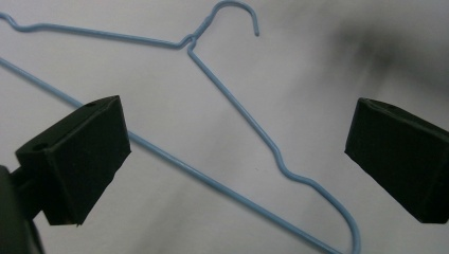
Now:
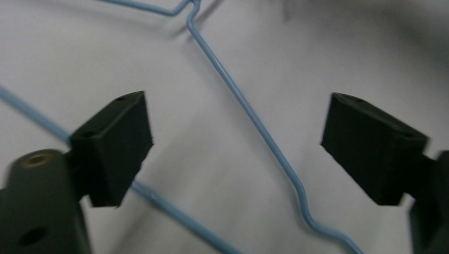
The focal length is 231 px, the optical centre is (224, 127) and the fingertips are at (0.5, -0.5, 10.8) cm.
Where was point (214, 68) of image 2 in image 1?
[211, 82]
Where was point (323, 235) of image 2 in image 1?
[296, 181]
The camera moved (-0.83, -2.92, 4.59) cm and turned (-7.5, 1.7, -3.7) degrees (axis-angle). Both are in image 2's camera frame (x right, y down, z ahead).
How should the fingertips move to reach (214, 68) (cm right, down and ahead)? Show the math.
Match in image 1: (211, 82)
Lens distortion: small
Without the rotation = (211, 82) rotated by (7.5, -1.7, 3.7) degrees = (208, 48)
Shift in y = 48 − 68 = -20 px
Pixels from centre = 48 − 127 = -79 px
Depth = (focal length × move down − pixels from centre × move ahead) / shift = (231 × (-2.92) − (-79) × 4.59) / (-20) = (-674.52 − (-362.61)) / (-20) = -311.91 / (-20) = 15.6 cm
Right of the camera = (x − centre x) × depth / focal length = (214 − 224) × 15.6 / 231 = -0.7 cm
Down from the camera = (y − centre y) × depth / focal length = (68 − 127) × 15.6 / 231 = -4.0 cm
From the fingertips = (right, down, depth) − fingertips = (-0.7, -4.0, 15.6) − (0.5, -0.5, 10.8) = (-1.2, -3.5, 4.8) cm
Is that point where the fingertips would close? no
